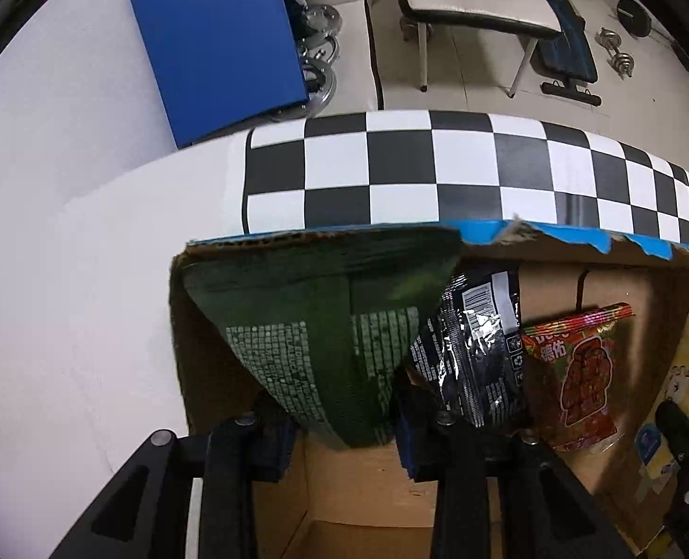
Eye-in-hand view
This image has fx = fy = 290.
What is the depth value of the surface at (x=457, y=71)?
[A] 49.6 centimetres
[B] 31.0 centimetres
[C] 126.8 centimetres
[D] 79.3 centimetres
[D]
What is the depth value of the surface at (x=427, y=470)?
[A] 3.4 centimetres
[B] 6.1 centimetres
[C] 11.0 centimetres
[B]
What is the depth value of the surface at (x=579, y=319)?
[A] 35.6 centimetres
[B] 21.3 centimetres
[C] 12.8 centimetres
[C]
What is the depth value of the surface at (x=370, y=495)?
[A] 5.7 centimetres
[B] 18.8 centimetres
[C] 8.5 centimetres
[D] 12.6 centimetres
[B]
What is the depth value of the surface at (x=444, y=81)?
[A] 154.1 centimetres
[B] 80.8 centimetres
[B]
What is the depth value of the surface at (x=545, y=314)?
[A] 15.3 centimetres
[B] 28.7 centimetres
[A]
